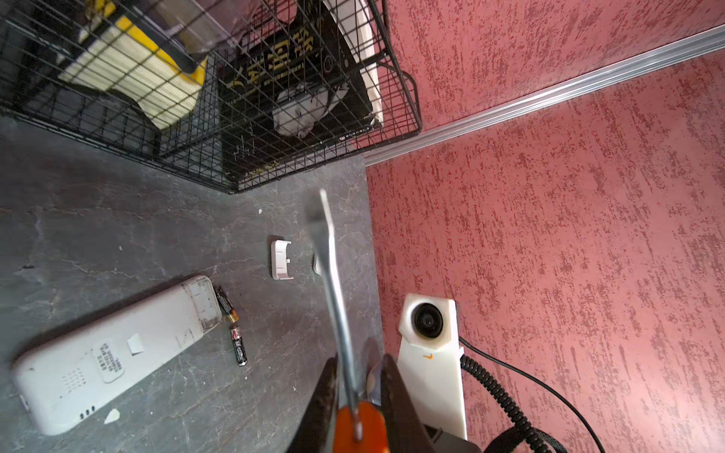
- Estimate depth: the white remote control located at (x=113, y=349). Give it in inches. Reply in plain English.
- In this image, the depth of the white remote control located at (x=113, y=349) is roughly 7.5 in.
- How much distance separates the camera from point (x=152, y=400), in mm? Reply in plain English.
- In this image, the depth of point (x=152, y=400) is roughly 218 mm.
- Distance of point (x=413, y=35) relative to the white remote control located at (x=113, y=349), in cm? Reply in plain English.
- Straight-line distance, the white remote control located at (x=113, y=349) to point (x=413, y=35): 58.8 cm.
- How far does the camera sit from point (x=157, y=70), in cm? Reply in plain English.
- Point (x=157, y=70) appears at a camera distance of 20.3 cm.
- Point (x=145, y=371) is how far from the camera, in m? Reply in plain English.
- From the viewpoint of this photo, point (x=145, y=371) is 0.204 m away.
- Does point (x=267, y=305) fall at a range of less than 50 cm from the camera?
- yes
